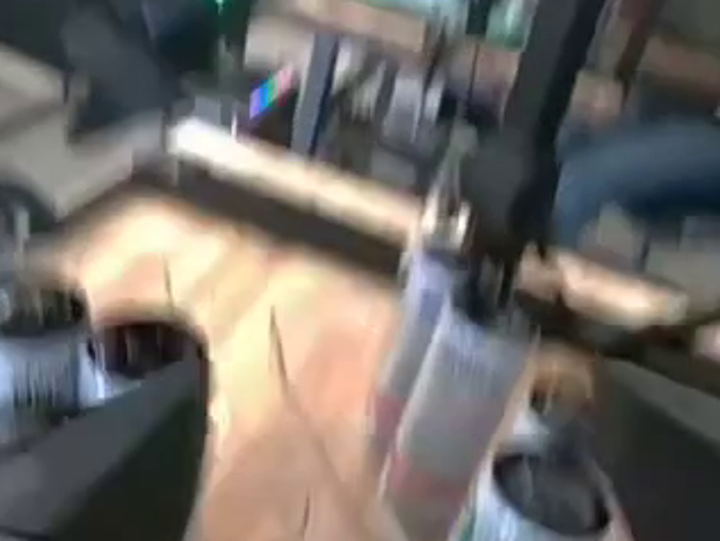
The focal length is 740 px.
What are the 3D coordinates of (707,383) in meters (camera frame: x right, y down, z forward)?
(0.326, 0.106, 0.696)

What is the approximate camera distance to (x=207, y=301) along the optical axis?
2.082 ft

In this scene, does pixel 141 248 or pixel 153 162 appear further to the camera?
pixel 153 162

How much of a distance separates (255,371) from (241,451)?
84mm

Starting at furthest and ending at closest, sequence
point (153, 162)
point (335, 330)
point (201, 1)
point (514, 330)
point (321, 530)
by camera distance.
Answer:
1. point (153, 162)
2. point (335, 330)
3. point (321, 530)
4. point (514, 330)
5. point (201, 1)

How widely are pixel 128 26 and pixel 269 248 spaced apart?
38.9 cm

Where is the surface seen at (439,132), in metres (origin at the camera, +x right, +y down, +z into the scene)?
(0.299, -0.521, 2.798)

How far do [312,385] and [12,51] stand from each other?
2954 mm

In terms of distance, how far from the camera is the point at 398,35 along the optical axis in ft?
5.47

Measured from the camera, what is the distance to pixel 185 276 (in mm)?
655

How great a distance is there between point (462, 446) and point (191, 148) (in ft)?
1.77

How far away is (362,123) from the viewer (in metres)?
2.75

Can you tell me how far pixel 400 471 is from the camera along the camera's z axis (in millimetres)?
465

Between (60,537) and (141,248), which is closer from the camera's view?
(60,537)

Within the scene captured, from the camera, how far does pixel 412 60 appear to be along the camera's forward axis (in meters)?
1.66

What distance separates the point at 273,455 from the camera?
50.6cm

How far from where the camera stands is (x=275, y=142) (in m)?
1.97

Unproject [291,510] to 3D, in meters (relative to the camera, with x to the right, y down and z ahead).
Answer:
(-0.044, 0.154, 0.473)

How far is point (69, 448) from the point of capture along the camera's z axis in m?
0.07

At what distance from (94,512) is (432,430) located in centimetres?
38.4

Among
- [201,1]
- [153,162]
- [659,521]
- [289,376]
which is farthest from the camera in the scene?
[153,162]

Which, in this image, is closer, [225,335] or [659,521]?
[659,521]

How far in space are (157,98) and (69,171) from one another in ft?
7.62
